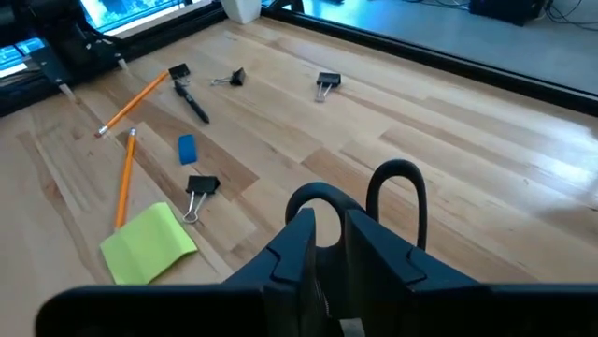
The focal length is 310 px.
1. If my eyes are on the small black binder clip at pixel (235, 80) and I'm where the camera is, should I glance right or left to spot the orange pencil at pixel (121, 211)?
left
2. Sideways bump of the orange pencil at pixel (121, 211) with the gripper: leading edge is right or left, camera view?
left
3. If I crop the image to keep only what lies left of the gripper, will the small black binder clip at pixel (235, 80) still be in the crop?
yes
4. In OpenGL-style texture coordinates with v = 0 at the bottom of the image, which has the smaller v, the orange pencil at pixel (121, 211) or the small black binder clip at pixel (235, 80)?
the orange pencil
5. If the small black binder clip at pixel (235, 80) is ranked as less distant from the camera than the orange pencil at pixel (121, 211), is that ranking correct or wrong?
wrong
